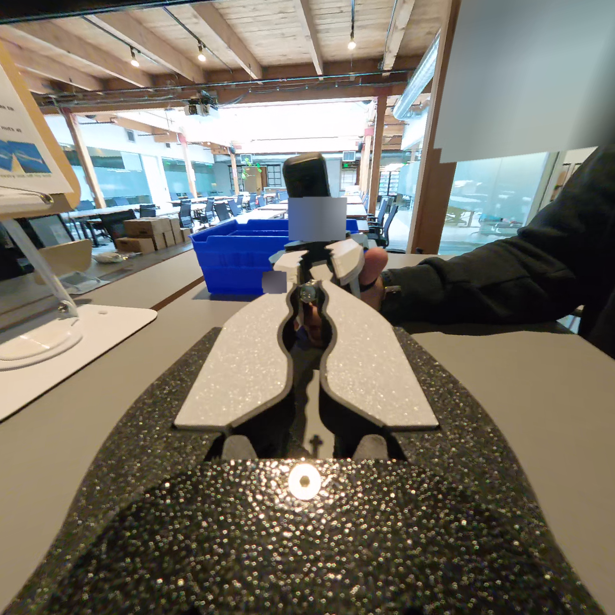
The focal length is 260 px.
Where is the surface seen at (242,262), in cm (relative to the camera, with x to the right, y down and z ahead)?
(-10.6, -7.4, 42.0)

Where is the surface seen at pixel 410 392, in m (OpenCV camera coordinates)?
(0.029, 0.024, 0.073)

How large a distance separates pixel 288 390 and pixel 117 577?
0.145ft

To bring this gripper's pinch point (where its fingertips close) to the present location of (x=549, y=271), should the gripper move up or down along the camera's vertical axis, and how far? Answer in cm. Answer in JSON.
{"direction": "up", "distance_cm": 3.5}

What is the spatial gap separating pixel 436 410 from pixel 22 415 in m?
0.321

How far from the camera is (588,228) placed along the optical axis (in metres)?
0.299

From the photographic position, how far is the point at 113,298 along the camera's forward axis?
447 mm

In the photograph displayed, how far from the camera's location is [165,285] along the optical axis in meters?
0.499

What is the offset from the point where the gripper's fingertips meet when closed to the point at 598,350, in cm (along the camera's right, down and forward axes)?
(33.5, 5.9, 15.3)

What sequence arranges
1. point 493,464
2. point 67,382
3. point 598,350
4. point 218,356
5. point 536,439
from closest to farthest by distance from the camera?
point 493,464
point 218,356
point 536,439
point 67,382
point 598,350

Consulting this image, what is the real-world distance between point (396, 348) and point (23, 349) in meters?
0.403

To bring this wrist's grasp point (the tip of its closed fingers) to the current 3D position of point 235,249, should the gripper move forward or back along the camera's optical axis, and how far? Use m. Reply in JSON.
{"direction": "forward", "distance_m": 0.265}

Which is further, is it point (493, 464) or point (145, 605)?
point (493, 464)

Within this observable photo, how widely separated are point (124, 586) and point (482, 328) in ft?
1.310

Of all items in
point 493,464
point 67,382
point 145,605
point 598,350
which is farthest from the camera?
point 598,350

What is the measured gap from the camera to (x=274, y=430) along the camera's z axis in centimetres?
7.2

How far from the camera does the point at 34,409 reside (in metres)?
0.225

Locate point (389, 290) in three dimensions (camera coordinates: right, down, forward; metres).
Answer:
(0.105, -0.022, 0.331)

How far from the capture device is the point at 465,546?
1.67 inches

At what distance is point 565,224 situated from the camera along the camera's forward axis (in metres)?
0.312

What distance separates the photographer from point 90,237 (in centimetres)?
474.1

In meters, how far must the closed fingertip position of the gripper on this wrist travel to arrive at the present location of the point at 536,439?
0.210

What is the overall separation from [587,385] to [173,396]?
0.353 m

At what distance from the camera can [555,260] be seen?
1.055 feet

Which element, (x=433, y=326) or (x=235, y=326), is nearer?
(x=235, y=326)

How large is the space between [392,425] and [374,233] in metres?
4.147

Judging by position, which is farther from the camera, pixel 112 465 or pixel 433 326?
pixel 433 326
